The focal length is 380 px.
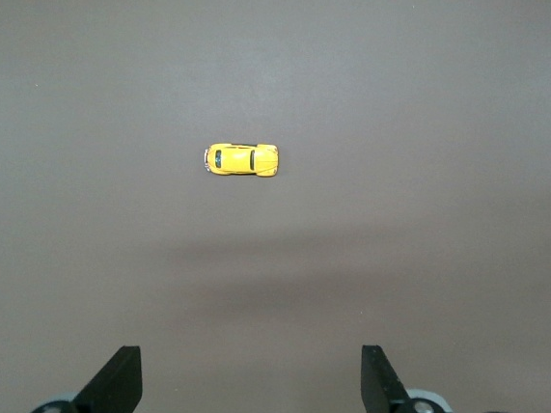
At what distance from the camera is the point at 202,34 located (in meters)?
0.545

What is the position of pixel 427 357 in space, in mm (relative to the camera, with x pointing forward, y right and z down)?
(631, 259, 258)

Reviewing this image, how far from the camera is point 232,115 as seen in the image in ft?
1.852

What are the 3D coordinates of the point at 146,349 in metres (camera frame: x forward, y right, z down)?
(0.622, -0.217, 0.240)

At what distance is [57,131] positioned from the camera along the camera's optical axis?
563 millimetres

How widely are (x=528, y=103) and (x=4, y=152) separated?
2.634 ft

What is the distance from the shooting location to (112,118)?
562 millimetres

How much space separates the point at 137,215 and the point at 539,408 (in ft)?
2.506

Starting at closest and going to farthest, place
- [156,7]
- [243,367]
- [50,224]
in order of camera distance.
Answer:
1. [156,7]
2. [50,224]
3. [243,367]

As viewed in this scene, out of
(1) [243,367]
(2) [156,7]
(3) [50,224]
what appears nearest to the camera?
(2) [156,7]

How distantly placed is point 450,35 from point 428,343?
49.1cm

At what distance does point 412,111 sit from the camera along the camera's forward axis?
0.567 m

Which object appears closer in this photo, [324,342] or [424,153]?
[424,153]

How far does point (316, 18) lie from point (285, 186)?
9.82 inches

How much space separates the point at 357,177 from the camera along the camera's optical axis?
582 mm

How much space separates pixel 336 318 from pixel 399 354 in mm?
129

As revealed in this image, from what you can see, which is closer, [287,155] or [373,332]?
[287,155]

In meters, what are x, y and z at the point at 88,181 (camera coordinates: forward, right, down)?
(0.576, -0.289, -0.038)

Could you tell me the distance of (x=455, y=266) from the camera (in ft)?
1.992

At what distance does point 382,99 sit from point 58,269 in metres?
0.575

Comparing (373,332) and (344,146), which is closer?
(344,146)

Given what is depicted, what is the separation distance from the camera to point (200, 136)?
1.866 feet

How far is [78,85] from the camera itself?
1.815 ft
